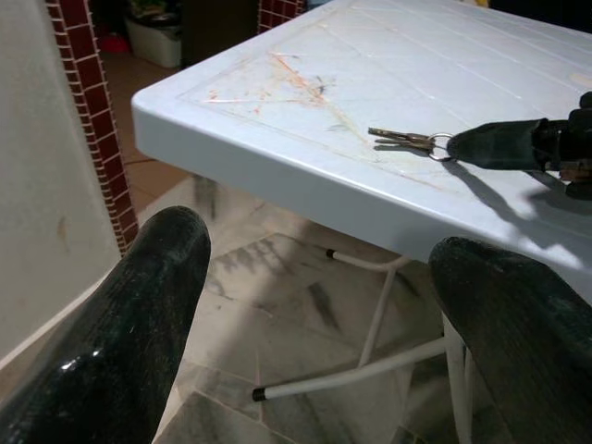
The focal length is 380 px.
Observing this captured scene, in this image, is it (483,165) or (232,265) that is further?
(232,265)

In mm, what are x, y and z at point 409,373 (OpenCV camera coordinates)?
(276, 377, 903)

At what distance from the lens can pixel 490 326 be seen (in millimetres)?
75

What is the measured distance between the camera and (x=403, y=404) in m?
0.855

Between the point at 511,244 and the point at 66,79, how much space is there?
0.691 meters

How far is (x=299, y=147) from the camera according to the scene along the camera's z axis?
0.259m

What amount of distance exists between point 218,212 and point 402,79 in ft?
2.915

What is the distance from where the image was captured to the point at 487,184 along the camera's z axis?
25.6 centimetres

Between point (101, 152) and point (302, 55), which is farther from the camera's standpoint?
point (101, 152)

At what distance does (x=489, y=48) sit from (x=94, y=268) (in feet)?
2.910

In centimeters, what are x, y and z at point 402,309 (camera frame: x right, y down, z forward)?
(29.4, 25.0, 102.3)

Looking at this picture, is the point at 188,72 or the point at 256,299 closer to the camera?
the point at 188,72

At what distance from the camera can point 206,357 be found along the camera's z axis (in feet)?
2.834

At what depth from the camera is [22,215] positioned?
2.149 feet

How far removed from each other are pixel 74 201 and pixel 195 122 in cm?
60.0

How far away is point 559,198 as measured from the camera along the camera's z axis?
25.3 cm

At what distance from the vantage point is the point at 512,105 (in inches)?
15.27
